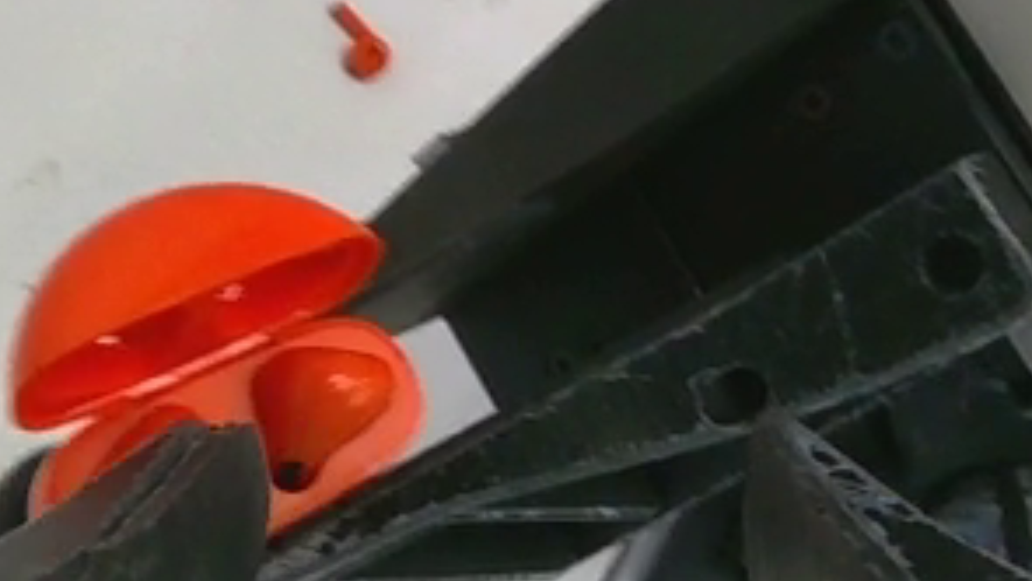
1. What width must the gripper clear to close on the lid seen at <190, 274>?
2.1 cm
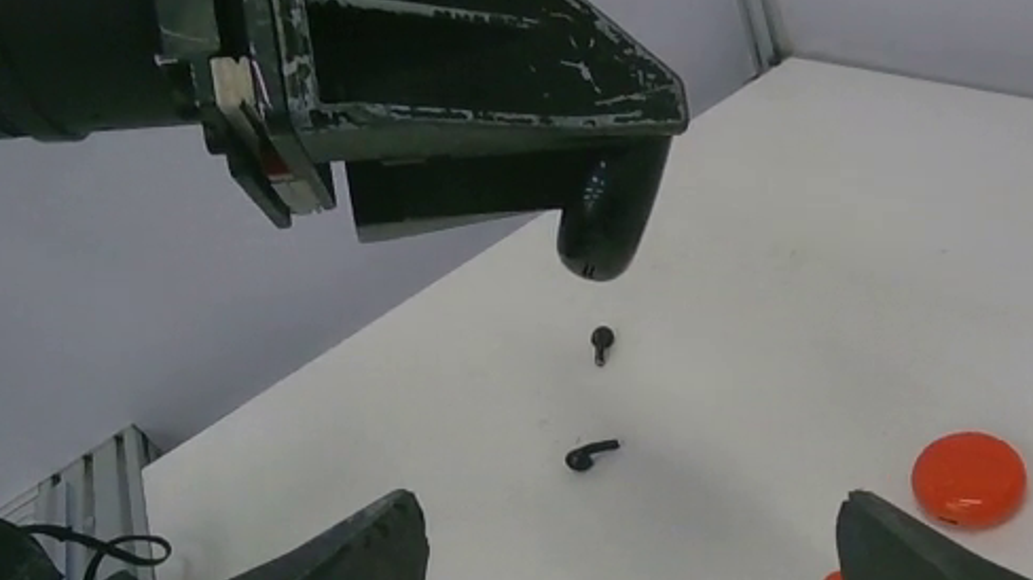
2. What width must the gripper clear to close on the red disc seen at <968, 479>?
4.7 cm
